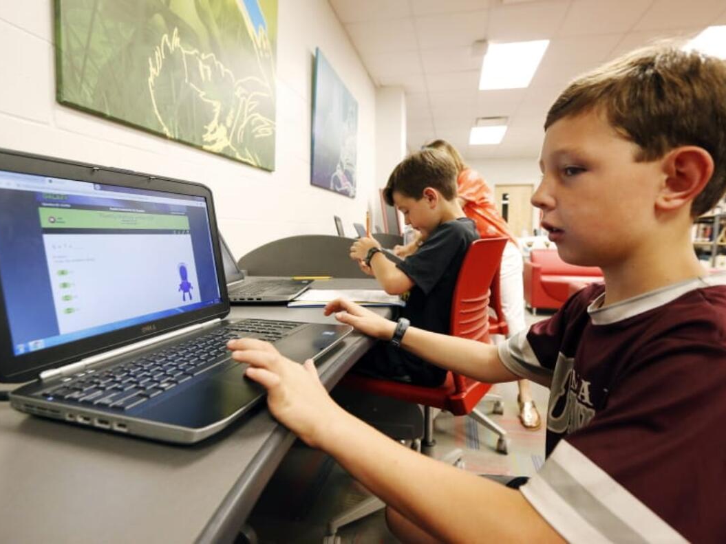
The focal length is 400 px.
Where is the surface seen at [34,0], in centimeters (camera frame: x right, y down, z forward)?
(-65, -54, 81)

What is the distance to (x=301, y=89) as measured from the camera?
220 centimetres

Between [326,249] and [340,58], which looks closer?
[326,249]

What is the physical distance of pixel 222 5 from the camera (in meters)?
1.40

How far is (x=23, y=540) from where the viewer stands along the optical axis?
26 cm

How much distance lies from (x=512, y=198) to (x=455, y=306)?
28.5ft

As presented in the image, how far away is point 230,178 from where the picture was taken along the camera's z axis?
1.52 meters

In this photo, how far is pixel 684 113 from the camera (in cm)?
50

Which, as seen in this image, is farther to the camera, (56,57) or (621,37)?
(621,37)

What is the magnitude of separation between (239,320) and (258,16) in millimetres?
1432

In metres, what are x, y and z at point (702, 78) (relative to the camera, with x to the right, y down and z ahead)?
(0.44, -0.25, 0.51)

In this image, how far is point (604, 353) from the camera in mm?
521

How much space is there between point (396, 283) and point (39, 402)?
90 cm

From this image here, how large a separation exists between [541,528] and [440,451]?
4.52 ft

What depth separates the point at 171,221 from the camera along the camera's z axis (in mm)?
708

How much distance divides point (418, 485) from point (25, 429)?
1.30 feet

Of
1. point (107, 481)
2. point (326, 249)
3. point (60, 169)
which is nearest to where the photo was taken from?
point (107, 481)

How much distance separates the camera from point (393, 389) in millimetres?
1191

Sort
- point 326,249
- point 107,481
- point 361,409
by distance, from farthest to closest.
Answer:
point 326,249 > point 361,409 > point 107,481

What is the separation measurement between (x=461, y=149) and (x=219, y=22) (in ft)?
23.1

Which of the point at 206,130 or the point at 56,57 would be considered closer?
the point at 56,57

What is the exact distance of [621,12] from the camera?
9.31 ft

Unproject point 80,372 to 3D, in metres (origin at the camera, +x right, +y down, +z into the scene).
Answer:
(-0.34, 0.12, 0.49)
